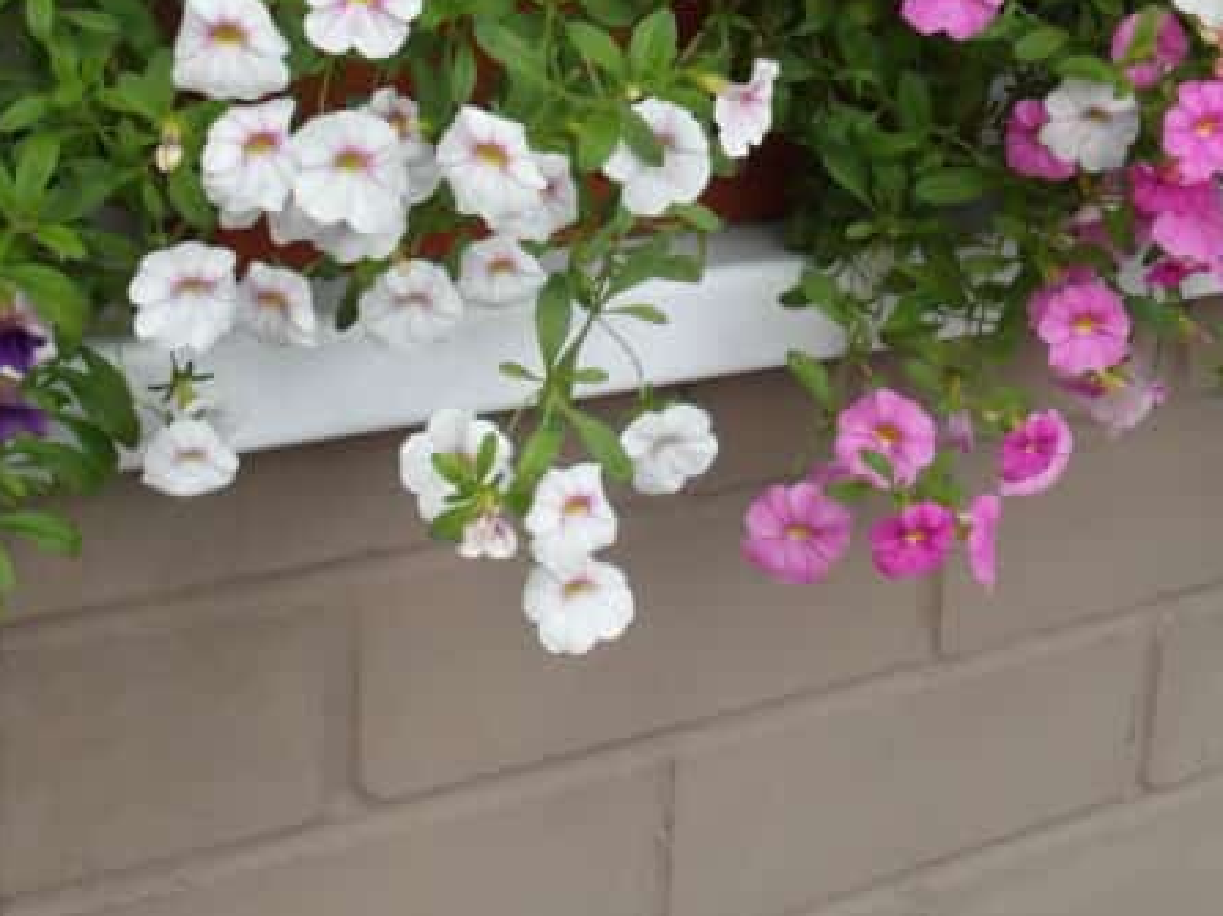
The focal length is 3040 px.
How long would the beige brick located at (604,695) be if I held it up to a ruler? close to 8.9 in
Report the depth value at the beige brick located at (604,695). Its depth is about 34.0 in.
